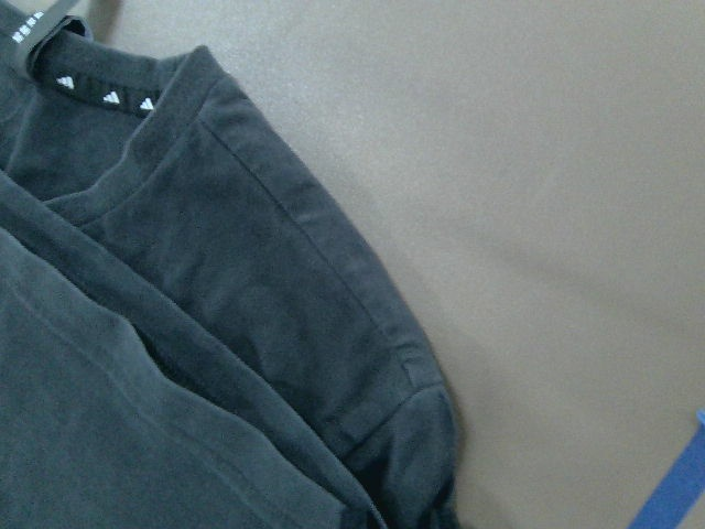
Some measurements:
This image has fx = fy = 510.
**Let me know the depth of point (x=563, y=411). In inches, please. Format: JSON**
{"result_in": 6.1}

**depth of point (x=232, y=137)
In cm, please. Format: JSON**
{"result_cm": 18.4}

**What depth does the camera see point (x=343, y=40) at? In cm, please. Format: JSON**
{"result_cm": 19.1}

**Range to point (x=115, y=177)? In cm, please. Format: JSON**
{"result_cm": 19.9}

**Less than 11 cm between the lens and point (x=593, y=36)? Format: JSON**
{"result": false}

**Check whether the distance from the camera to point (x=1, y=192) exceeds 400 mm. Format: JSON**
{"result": false}

